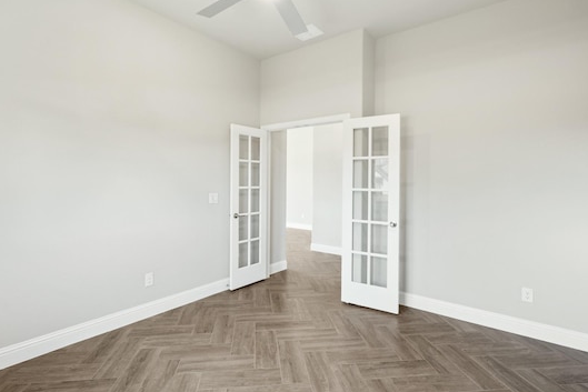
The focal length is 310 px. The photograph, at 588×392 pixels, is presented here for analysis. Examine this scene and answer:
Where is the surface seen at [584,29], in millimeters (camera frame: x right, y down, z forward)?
(2453, -1411, 2520)

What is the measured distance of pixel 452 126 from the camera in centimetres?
317

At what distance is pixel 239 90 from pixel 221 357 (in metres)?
3.17

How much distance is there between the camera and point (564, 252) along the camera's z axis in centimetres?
264

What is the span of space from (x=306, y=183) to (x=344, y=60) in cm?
523

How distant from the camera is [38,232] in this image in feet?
8.15

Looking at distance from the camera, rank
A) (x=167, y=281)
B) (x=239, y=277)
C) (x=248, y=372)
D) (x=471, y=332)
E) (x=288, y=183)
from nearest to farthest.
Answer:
(x=248, y=372), (x=471, y=332), (x=167, y=281), (x=239, y=277), (x=288, y=183)

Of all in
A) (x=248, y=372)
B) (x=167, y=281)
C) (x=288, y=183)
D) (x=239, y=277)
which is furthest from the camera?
(x=288, y=183)

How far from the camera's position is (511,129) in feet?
9.34

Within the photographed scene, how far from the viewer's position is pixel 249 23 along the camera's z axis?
11.1 feet

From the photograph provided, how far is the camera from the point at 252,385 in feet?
7.08

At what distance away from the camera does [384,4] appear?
298 centimetres

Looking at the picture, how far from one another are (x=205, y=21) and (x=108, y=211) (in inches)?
88.8

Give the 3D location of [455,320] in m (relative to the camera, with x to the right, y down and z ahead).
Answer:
(1.65, 1.27, 3.15)

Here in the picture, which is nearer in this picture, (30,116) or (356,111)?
(30,116)

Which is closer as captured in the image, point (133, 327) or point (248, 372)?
point (248, 372)

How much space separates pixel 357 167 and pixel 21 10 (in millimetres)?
3291

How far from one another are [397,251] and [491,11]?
258 cm

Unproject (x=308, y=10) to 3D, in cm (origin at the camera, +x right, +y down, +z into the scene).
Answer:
(15, -191, 309)

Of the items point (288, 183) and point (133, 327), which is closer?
point (133, 327)

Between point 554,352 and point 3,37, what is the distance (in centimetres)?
498

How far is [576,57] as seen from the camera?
8.37ft

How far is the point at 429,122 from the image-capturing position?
3316mm
